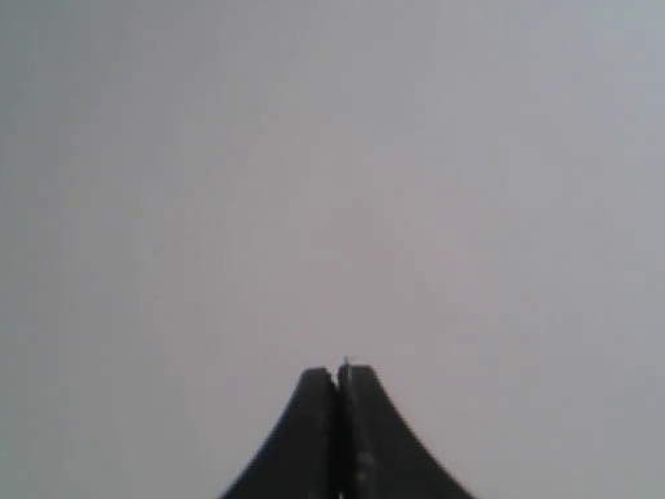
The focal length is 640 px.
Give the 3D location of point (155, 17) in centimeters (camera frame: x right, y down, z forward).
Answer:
(-10.6, -13.9, 38.6)

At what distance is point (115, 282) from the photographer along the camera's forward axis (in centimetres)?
39.3

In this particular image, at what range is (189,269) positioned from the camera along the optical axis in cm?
38.7

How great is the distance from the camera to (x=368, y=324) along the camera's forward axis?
1.224 ft

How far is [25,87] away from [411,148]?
0.785 feet

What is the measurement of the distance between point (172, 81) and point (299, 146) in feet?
0.284

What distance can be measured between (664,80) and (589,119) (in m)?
0.043

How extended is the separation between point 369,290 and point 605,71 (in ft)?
0.577

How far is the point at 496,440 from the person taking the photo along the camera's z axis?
365 mm

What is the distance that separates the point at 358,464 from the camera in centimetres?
8.4

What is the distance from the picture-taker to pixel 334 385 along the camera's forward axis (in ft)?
0.359

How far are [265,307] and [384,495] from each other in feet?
1.014

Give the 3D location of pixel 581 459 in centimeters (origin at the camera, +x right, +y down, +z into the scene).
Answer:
(13.7, 11.5, 35.8)

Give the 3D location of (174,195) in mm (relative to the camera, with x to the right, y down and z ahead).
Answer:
(-95, -32, 387)

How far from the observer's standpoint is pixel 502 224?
36.1 cm

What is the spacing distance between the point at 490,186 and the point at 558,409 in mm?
128

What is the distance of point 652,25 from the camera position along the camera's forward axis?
0.349 metres

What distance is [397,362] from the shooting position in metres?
0.372
